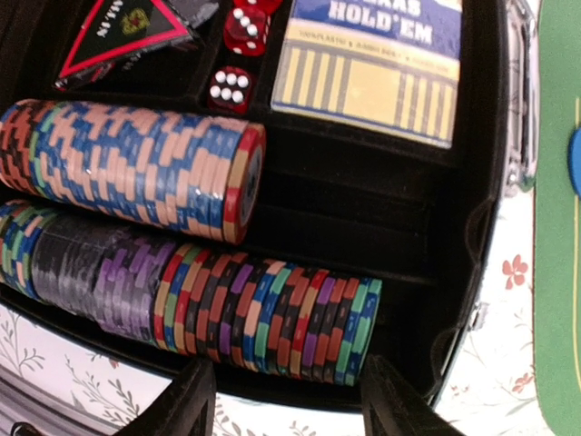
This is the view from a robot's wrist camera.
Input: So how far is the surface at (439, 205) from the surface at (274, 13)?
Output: 95 millimetres
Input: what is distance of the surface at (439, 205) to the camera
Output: 109 millimetres
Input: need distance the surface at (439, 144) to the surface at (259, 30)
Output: 76 millimetres
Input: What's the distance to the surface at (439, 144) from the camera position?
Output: 97 millimetres
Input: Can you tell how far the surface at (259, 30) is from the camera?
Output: 99 millimetres
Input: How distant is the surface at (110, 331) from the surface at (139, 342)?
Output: 11 millimetres
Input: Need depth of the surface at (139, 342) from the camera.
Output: 96 millimetres
